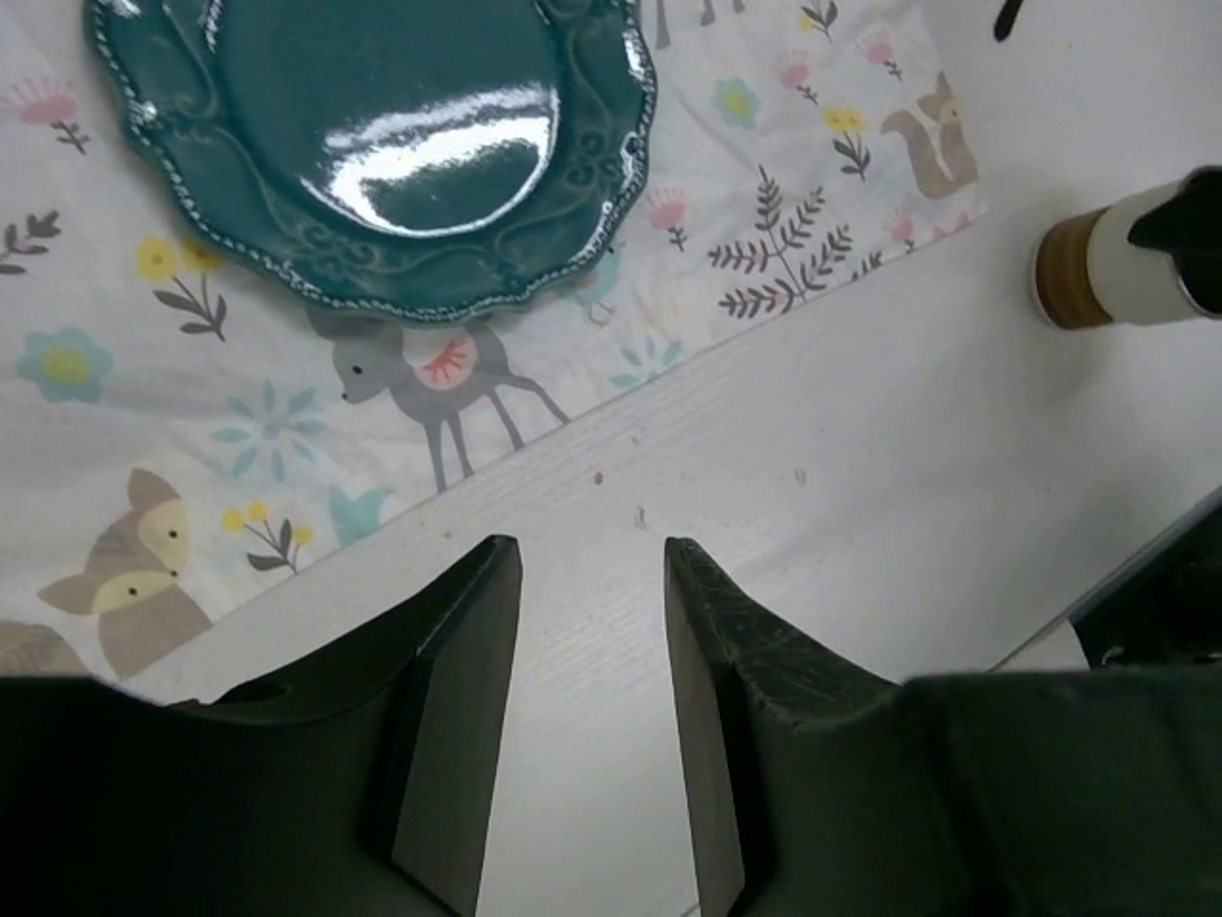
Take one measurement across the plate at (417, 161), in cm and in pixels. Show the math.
Real size ≈ 18.4 cm
Edges: (151, 162), (646, 162)
Size in pixels = 646 - 151 = 495 px
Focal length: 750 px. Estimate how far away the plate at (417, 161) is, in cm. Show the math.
Depth = focal length * real size / size in pixels = 750 * 18.4 / 495 = 27.9 cm
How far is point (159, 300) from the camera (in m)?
0.265
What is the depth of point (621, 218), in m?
0.315
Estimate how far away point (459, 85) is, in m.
0.301
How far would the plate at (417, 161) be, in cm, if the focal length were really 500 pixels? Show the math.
Depth = focal length * real size / size in pixels = 500 * 18.4 / 495 = 18.6 cm
